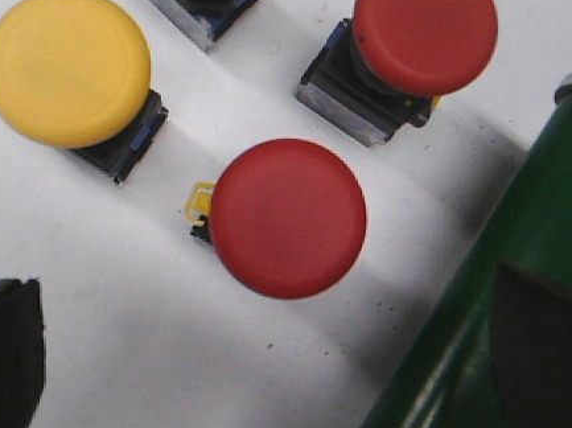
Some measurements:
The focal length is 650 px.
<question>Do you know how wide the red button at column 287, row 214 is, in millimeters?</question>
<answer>38 mm</answer>
